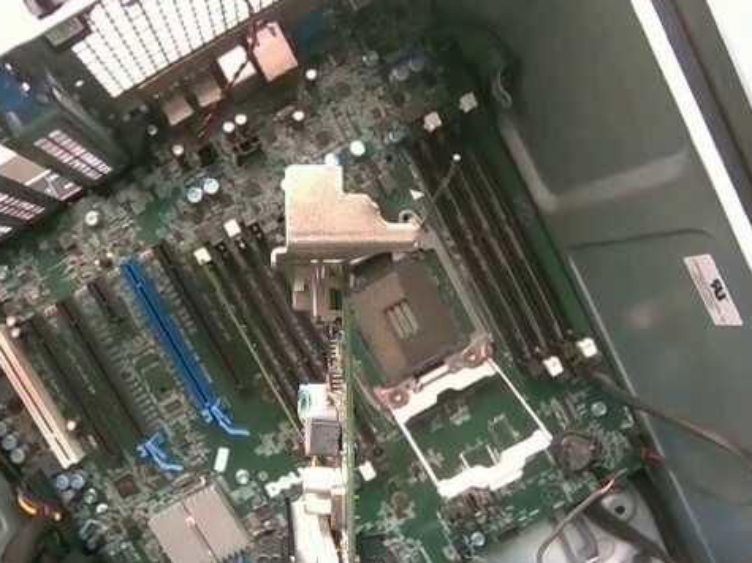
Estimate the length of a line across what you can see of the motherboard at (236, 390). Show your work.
True size: about 30.4 cm
Edge pixels: (63, 501), (529, 204)
Size in the image = sqrt((529 - 63)^2 + (501 - 204)^2) = 553 px
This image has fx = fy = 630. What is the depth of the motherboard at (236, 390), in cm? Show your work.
Distance from the camera = focal length * true size / size in the image = 630 * 30.4 / 553 = 34.6 cm
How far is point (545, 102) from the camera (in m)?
0.282
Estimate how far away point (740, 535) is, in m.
0.308
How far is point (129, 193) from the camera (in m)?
0.335
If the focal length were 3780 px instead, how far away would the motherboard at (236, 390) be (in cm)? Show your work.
Distance from the camera = focal length * true size / size in the image = 3780 * 30.4 / 553 = 207.8 cm
